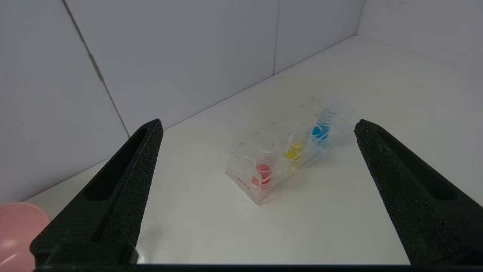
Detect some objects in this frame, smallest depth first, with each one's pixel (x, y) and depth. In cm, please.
1. tube with red liquid: [265, 157], 37.5 cm
2. clear plastic tube rack: [268, 157], 37.6 cm
3. tube with yellow liquid: [296, 148], 39.6 cm
4. tube with blue liquid: [320, 132], 42.4 cm

